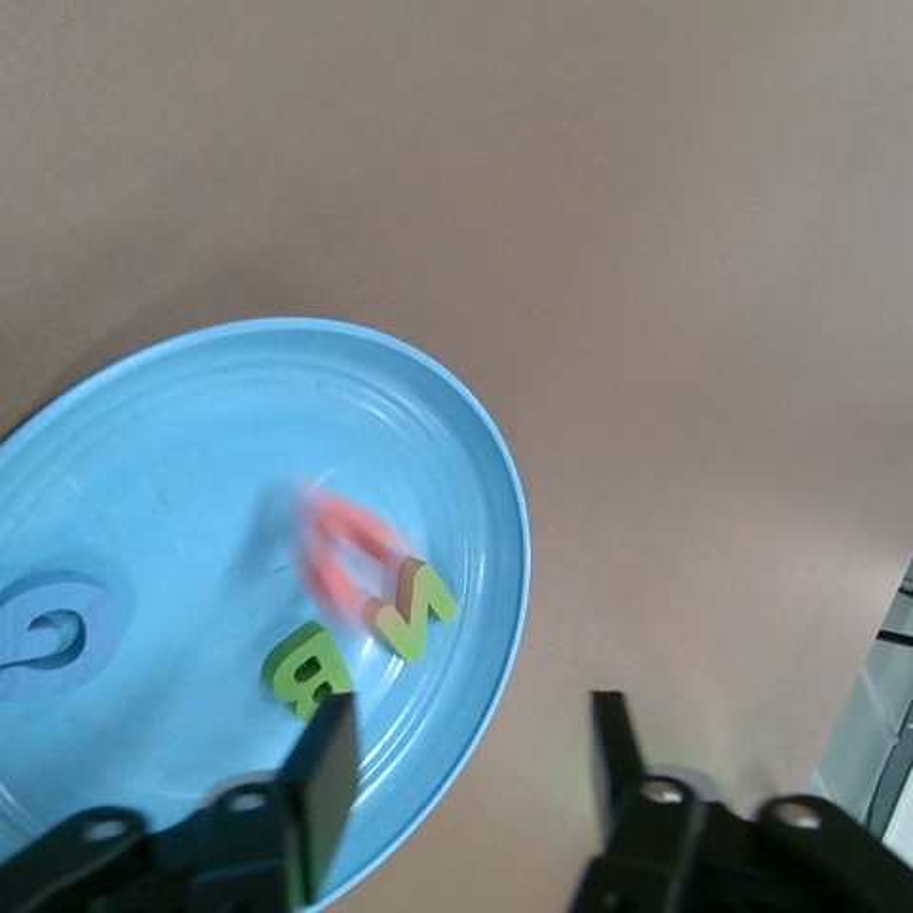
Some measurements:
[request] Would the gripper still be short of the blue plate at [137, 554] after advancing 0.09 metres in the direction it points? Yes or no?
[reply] no
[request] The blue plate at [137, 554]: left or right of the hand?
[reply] left
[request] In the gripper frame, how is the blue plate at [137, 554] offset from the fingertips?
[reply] 0.096 metres to the left, then 0.028 metres up, then 0.046 metres forward
